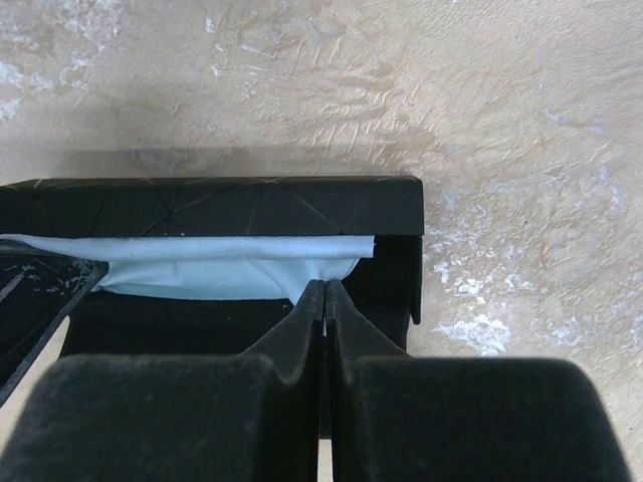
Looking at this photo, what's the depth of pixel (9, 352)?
roughly 133 millimeters
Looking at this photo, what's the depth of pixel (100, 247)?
roughly 145 millimeters
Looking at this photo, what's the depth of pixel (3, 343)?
roughly 132 millimeters
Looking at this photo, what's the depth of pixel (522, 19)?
roughly 140 millimeters
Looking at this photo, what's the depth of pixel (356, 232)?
roughly 135 millimeters
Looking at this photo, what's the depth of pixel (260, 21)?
roughly 147 millimeters
